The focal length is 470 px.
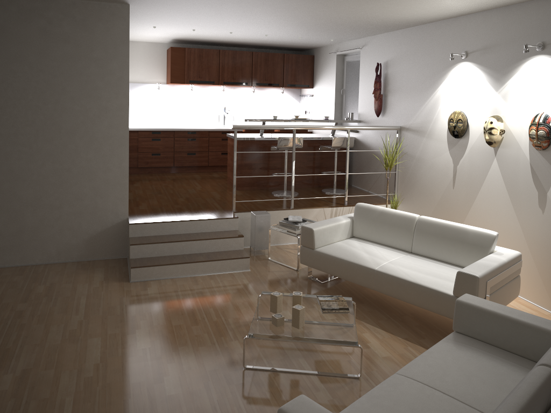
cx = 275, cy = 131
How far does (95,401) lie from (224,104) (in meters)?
6.75

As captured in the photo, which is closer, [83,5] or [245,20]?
[83,5]

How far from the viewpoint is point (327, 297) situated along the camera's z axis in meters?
3.67

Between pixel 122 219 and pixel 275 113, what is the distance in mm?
4816

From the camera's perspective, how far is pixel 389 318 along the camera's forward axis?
399 cm

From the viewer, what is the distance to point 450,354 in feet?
8.82

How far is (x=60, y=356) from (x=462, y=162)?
167 inches

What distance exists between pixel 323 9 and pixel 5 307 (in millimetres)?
4117

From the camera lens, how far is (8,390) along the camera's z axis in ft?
9.48

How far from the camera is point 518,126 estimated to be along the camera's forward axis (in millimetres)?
4513

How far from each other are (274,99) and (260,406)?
711cm

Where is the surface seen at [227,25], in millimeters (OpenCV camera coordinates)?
(-644, -1435, 6368)

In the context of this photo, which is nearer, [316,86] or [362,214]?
[362,214]

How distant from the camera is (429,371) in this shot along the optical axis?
2517mm

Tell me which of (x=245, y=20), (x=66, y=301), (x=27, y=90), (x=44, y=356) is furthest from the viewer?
(x=245, y=20)

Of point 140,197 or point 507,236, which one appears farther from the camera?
point 140,197

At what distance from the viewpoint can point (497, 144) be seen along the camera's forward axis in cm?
471

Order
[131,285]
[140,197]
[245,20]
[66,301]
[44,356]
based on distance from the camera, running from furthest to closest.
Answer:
[140,197]
[245,20]
[131,285]
[66,301]
[44,356]

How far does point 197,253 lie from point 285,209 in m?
1.32

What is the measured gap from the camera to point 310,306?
3.59 meters

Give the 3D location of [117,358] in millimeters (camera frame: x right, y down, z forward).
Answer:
(-1095, 1577, 3267)

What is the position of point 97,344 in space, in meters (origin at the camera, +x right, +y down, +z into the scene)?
(-1.30, 1.56, 3.44)

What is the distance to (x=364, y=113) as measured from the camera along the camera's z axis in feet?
23.9
